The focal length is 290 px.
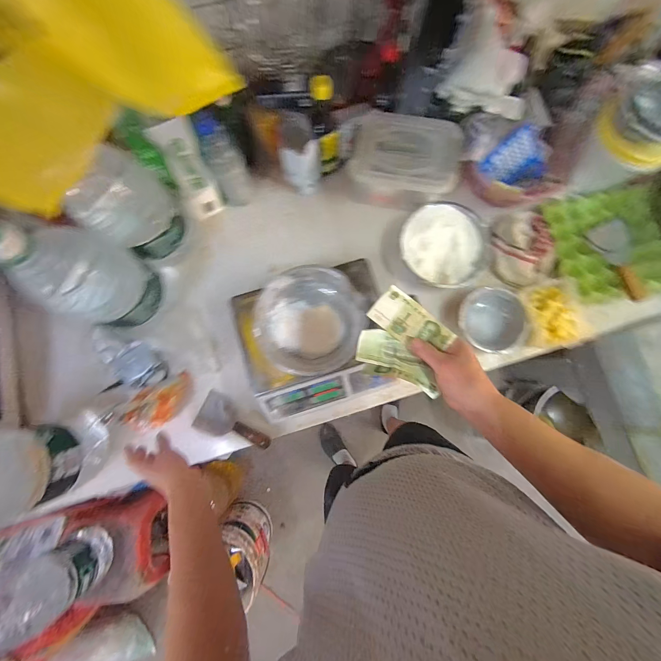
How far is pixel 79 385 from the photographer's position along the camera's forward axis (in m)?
0.785

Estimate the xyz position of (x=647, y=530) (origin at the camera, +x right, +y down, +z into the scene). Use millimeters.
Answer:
(297, 188, 268)

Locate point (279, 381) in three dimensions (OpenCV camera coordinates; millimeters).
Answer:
(-113, 111, 627)

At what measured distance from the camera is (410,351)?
42.0cm

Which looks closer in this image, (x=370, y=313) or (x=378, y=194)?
(x=370, y=313)

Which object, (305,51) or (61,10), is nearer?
(61,10)

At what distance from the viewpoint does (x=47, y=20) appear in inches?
6.18

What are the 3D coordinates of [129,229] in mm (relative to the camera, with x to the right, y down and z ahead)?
(-507, -253, 720)

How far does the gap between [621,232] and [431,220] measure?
47.6 cm

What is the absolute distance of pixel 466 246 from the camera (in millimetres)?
722

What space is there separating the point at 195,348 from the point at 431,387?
0.604 metres

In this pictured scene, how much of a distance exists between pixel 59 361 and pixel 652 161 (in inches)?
59.93

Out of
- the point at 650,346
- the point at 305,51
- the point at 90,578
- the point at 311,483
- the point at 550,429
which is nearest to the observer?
the point at 550,429

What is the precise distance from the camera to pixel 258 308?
1.955 ft

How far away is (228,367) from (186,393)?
116 mm

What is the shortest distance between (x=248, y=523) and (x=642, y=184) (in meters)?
1.703

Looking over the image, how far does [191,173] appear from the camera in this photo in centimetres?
66.3

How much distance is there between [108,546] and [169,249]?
1.044 m

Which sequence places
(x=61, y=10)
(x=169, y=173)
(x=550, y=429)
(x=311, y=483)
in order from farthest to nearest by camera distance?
(x=311, y=483)
(x=169, y=173)
(x=550, y=429)
(x=61, y=10)

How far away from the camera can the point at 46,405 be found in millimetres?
736

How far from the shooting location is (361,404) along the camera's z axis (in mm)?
733

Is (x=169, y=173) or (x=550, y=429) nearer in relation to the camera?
(x=550, y=429)

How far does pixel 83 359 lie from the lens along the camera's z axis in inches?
30.53
